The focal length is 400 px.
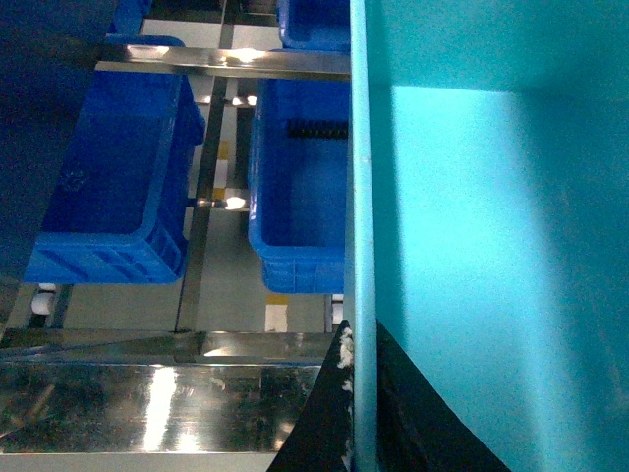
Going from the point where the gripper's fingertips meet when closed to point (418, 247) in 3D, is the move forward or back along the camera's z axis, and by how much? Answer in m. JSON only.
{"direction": "forward", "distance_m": 0.096}

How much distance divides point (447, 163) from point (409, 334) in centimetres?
9.4

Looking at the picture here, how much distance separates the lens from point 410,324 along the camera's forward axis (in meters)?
0.183

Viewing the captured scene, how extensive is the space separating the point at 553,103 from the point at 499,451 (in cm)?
19.1

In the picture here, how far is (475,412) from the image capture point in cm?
17.1

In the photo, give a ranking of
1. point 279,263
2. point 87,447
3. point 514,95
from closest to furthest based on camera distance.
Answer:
point 87,447 < point 514,95 < point 279,263

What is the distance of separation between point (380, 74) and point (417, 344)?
143 millimetres

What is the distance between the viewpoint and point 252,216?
0.493 m

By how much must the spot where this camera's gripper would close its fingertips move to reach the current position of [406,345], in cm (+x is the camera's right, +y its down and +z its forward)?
(2.5, 1.8, 5.9)

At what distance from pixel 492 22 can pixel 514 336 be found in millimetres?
148

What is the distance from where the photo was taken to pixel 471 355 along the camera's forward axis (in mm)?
180

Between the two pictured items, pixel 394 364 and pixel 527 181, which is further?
pixel 527 181

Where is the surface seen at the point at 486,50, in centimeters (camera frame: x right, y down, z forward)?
(8.2, -9.8, 20.0)

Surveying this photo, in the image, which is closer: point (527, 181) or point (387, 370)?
point (387, 370)

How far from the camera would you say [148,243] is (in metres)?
0.474

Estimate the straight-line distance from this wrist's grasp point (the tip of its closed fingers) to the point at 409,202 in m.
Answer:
0.118

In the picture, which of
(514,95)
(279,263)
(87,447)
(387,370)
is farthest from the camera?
(279,263)

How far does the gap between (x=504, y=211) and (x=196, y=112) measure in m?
0.566

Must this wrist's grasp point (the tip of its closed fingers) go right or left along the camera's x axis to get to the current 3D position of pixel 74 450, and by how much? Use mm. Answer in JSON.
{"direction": "left", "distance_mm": 114}

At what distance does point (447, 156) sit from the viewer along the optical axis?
21.3 centimetres

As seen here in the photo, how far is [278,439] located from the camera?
161 millimetres

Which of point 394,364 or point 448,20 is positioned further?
point 448,20

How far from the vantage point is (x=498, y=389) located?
0.586 ft

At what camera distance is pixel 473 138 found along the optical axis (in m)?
0.219

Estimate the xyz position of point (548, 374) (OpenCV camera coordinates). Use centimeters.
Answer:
(10.6, 6.1, 18.6)

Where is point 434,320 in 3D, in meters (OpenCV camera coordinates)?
(0.051, 0.035, 0.183)

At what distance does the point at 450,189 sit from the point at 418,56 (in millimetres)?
70
